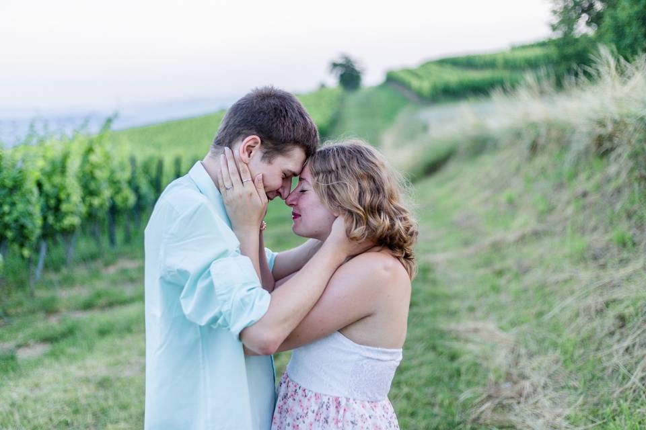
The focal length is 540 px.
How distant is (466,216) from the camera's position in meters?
9.58

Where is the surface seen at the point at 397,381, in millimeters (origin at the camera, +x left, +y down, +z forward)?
(-640, 1433, 4668)

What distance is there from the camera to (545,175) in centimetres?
789

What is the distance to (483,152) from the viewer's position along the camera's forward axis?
12789mm

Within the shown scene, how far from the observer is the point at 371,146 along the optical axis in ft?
8.02

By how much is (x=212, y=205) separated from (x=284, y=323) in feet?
1.76

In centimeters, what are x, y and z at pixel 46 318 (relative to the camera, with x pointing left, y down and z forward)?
(303, 114, 594)

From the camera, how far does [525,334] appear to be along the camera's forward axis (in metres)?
4.70

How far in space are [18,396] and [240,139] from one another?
2.98m

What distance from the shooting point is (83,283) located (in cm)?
744

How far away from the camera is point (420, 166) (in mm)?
16094

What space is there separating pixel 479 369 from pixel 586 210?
2421 mm

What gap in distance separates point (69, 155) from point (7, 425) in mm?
5458

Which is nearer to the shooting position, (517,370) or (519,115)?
(517,370)

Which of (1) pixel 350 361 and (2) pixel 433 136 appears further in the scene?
(2) pixel 433 136

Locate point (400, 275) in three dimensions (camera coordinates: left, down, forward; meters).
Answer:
(-0.31, 0.24, 2.17)

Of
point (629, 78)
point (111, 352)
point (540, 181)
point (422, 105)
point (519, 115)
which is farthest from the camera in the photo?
point (422, 105)

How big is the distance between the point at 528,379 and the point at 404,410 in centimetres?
95

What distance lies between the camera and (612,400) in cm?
329

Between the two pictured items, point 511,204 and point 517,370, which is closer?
point 517,370

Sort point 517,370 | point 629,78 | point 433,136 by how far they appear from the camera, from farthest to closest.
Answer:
point 433,136 → point 629,78 → point 517,370

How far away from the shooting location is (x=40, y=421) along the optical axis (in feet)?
11.6

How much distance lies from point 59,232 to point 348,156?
7091mm
